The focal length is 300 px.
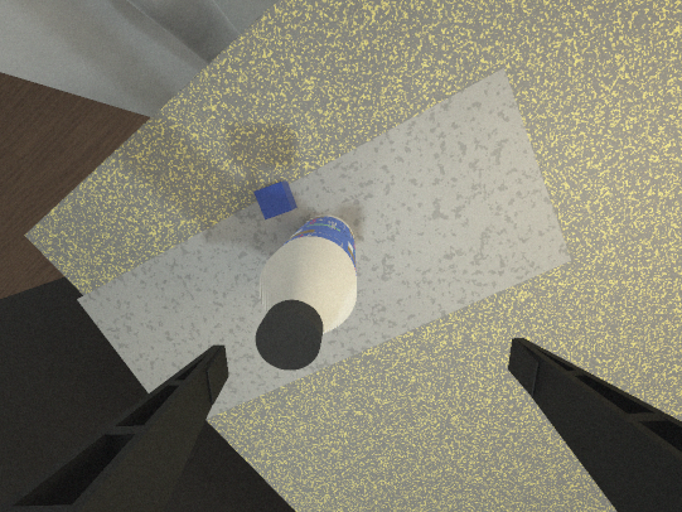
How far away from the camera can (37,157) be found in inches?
42.66

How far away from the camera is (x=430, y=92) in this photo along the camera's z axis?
0.968ft

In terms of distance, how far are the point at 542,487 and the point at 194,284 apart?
0.54 metres

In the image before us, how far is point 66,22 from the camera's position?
0.47 m

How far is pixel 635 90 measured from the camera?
28.8 centimetres

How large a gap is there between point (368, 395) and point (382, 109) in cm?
34.1

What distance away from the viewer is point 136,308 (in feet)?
1.20

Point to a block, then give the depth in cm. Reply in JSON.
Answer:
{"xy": [275, 199], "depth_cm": 29.7}

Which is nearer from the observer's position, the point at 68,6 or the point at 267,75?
the point at 267,75

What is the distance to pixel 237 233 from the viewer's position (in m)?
0.34

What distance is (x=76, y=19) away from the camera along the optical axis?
0.48 m

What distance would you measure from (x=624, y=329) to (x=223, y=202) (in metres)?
0.49

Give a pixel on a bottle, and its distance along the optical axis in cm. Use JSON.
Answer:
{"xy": [309, 283], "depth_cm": 16.3}

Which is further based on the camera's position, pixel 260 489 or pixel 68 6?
pixel 260 489

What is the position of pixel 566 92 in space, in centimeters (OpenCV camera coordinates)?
(22.2, -16.1, 29.1)

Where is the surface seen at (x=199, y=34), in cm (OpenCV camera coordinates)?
(-22.6, -35.5, 47.4)

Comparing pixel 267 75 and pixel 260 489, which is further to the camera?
pixel 260 489

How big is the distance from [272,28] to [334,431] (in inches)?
18.74

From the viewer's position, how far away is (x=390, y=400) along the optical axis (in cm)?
38.9
